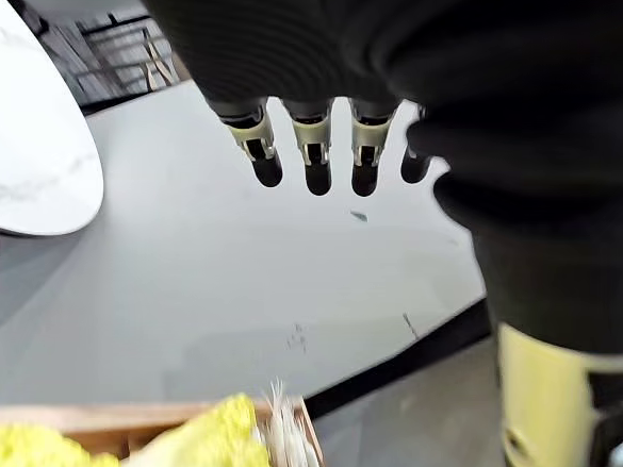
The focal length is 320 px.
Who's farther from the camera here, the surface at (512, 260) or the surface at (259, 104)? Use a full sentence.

Comparing how far the surface at (512, 260) and the surface at (259, 104) are from the camera, the farther is the surface at (259, 104).

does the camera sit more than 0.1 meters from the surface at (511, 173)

no

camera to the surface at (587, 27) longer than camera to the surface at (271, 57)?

no

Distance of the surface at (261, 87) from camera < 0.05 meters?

no

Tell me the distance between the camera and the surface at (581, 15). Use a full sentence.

The distance between the lens and the surface at (581, 15) is 0.042 meters.

